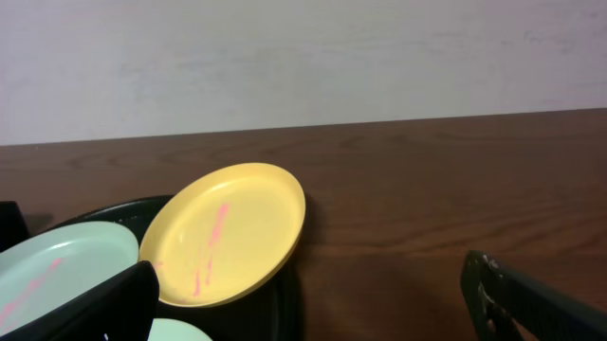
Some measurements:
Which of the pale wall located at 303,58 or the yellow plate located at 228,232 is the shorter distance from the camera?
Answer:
The yellow plate.
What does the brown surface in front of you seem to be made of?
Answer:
Wood, or a wood-look material.
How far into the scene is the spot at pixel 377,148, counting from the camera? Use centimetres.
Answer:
52 cm.
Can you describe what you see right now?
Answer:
I see a yellow plate and pale mint plates, some with pink streaks, in a dark rack or holder on a brown wood-grain surface, with a pale wall behind and dark gripper fingers at the edges.
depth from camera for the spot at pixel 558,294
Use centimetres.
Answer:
7 cm.
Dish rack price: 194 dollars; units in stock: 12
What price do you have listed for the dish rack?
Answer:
194 dollars.
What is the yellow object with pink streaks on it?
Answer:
It looks like a plate.
